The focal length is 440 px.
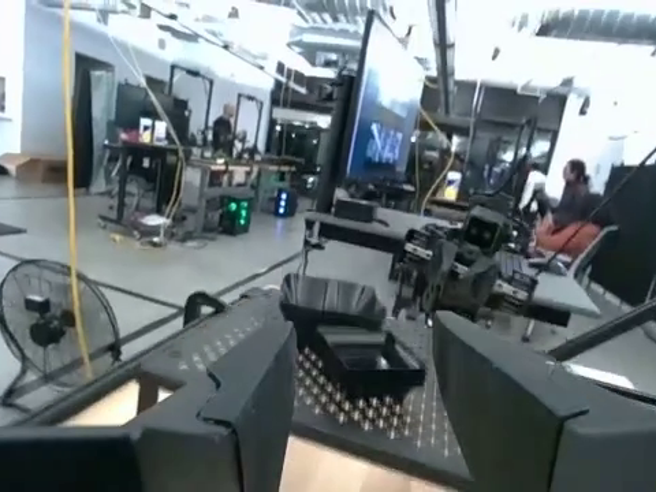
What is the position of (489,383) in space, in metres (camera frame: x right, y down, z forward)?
(0.028, 0.024, 0.077)

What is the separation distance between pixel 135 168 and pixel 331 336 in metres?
4.683

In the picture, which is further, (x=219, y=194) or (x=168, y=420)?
(x=219, y=194)

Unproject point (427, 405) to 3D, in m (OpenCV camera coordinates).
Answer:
(0.069, 0.111, 0.309)

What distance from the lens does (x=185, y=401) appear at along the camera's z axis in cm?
6.5

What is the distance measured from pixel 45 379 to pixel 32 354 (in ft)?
0.381

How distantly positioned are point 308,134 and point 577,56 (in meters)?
3.085

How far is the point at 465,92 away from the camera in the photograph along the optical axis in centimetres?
509.7

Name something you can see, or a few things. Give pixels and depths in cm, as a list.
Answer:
- square plates (349,335): 32.8 cm

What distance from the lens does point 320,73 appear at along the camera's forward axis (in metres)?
5.490

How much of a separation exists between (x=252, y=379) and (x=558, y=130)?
5.707 meters

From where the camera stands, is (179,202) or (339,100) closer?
(339,100)

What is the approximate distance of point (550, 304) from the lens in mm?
1110

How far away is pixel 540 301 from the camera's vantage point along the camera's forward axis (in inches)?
44.08

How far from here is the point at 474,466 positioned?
3.33 inches

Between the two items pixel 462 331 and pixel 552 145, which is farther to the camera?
pixel 552 145

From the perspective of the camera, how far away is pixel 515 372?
0.072 metres

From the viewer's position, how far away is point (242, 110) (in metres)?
5.442
